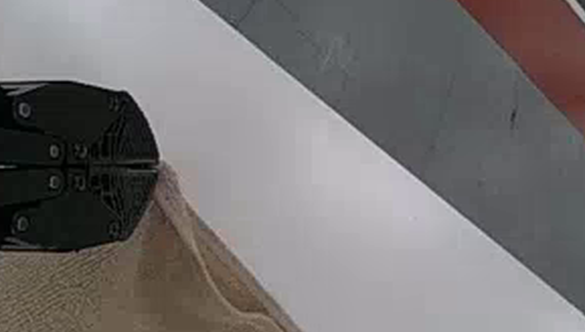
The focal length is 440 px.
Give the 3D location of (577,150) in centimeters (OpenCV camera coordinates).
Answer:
(147.5, -7.9, 221.1)

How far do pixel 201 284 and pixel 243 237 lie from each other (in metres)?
0.05

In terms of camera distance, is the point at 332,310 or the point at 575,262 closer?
the point at 332,310

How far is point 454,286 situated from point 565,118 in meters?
2.23

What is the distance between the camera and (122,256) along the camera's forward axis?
26.0 cm

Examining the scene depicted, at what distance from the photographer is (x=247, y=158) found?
337 millimetres

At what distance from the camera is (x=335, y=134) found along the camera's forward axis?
0.39 m

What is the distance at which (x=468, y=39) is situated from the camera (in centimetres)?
193.0

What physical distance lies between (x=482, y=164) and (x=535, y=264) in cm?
47.8

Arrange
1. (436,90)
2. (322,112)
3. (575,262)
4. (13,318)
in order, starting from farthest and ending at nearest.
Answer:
(575,262)
(436,90)
(322,112)
(13,318)

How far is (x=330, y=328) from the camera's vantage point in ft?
1.12

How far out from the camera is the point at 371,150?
404 mm

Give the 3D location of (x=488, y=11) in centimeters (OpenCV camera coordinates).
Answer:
(94.6, -74.7, 207.6)

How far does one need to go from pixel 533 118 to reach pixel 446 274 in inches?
76.99

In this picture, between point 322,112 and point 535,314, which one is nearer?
point 322,112

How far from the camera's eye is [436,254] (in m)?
0.42

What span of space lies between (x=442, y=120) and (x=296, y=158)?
4.827ft

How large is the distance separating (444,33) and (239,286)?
5.906ft

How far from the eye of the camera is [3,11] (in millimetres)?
273

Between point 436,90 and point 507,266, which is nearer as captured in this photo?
point 507,266

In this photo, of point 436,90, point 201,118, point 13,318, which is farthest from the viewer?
point 436,90

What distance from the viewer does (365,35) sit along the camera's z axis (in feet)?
5.20

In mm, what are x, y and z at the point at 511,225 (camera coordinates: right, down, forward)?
(900, 246, 1774)
